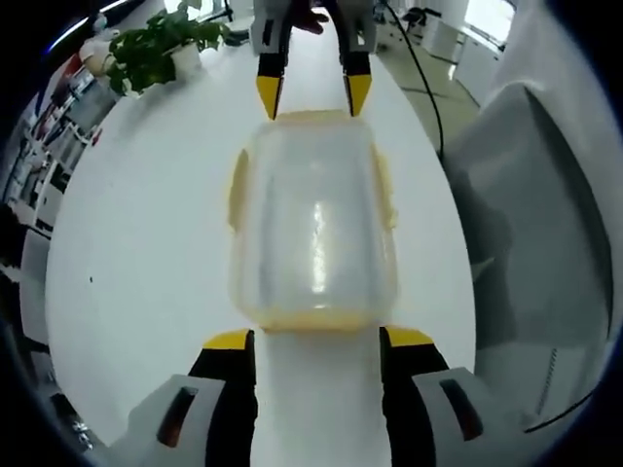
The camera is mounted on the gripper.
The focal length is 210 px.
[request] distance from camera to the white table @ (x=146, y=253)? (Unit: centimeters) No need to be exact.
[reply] The white table @ (x=146, y=253) sits about 21 centimeters away.
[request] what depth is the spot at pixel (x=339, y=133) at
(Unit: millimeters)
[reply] Roughly 252 millimeters.
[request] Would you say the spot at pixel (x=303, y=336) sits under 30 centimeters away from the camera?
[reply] Yes.
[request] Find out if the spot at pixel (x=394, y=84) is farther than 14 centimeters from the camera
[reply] Yes.
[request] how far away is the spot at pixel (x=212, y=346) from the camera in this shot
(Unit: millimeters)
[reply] Roughly 75 millimeters.
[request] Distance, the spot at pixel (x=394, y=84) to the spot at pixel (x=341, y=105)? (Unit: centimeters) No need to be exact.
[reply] 15 centimeters
